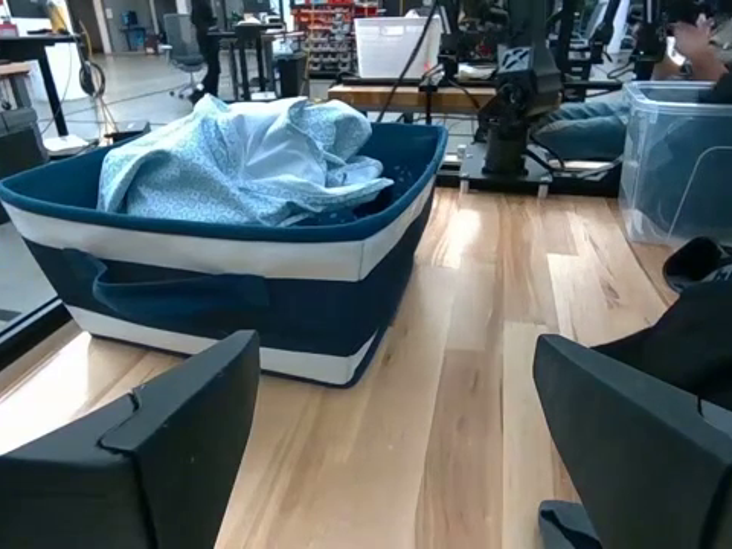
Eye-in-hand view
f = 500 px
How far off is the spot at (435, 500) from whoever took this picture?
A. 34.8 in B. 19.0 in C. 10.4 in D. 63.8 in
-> C. 10.4 in
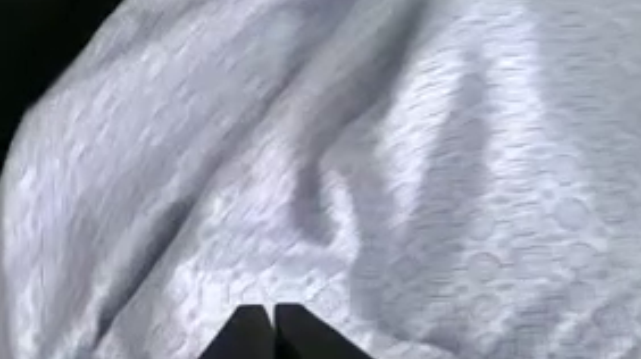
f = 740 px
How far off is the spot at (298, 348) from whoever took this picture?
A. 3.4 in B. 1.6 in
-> A. 3.4 in
